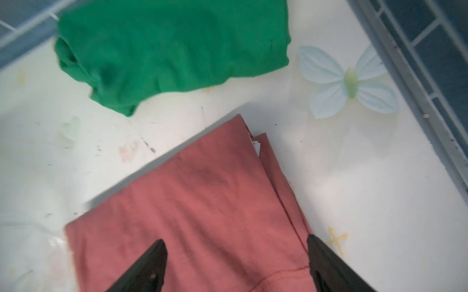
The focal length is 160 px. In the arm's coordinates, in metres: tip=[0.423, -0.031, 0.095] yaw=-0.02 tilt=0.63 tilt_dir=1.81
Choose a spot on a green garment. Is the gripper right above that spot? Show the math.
Green garment: pixel (172, 48)
Spot straight below the gripper: (247, 216)
Gap right in the picture ≈ -0.084 m
Gap up in the picture ≈ 0.167 m
Picture right, in the arm's axes = (cos(yaw), sin(yaw)) = (cos(-0.02), sin(-0.02)) = (1.000, -0.020)
Picture up, in the arm's axes = (-sin(yaw), cos(yaw)) = (0.020, 1.000)
Move = gap right * picture right + gap up * picture up = -0.084 * (1.000, -0.020) + 0.167 * (0.020, 1.000) = (-0.081, 0.169) m
New position = tip + move = (0.423, -0.031) + (-0.081, 0.169) = (0.342, 0.138) m
Length of the move = sqrt((-0.081)^2 + 0.169^2) = 0.187 m
Lined up (within 0.02 m)? 0.187 >= 0.02, so no
